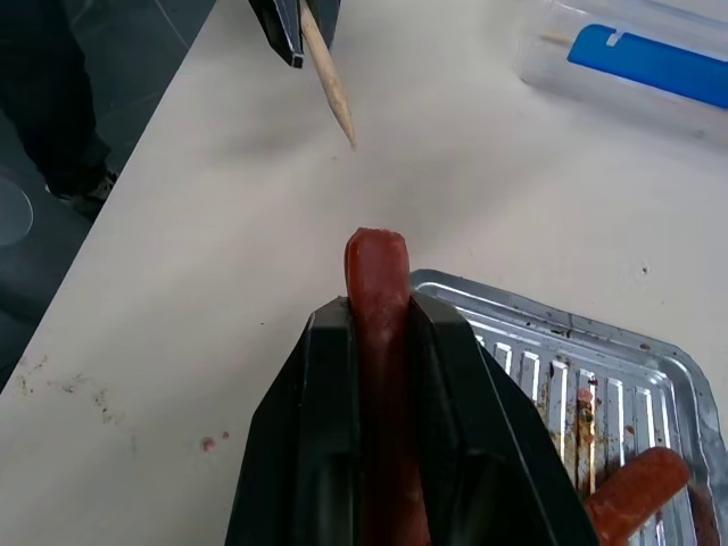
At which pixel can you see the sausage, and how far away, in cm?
[381,342], 8.5 cm

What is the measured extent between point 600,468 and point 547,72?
8.90 inches

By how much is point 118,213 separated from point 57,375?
0.07 metres

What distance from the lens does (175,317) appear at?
6.84 inches

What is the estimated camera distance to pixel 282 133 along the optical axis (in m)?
0.23

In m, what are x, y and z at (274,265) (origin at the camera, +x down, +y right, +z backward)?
(-0.003, -0.035, -0.190)

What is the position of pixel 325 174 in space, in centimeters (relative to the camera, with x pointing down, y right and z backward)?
(-4.7, -1.5, -21.7)

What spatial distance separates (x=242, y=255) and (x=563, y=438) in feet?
0.48

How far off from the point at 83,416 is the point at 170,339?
37 millimetres

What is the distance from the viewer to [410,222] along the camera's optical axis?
0.690ft

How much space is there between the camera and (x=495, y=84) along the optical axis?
0.26 meters

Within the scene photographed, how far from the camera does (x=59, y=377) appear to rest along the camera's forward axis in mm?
157

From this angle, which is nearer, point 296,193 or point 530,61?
point 296,193

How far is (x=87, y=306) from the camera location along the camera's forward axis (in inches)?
6.73

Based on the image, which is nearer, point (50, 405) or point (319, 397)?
point (319, 397)

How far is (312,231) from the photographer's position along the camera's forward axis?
0.20 m

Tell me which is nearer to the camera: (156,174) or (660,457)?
(660,457)

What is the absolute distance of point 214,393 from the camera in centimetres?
16.3
